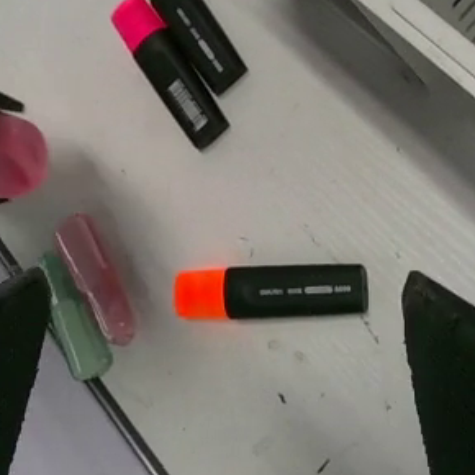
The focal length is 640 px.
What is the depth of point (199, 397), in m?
0.355
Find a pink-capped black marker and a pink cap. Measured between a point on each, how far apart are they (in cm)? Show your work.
Pink-capped black marker: pixel (169, 72), depth: about 36.7 cm
Pink cap: pixel (136, 17), depth: about 38.0 cm
Gap in the image plane: about 4.2 cm
Depth gap = 38.0 - 36.7 = 1.3 cm
Total distance = sqrt(gap in the image plane^2 + depth gap^2) = sqrt(4.2^2 + 1.3^2) = 4.4 cm
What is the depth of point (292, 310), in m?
0.322
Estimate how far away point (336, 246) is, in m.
0.326
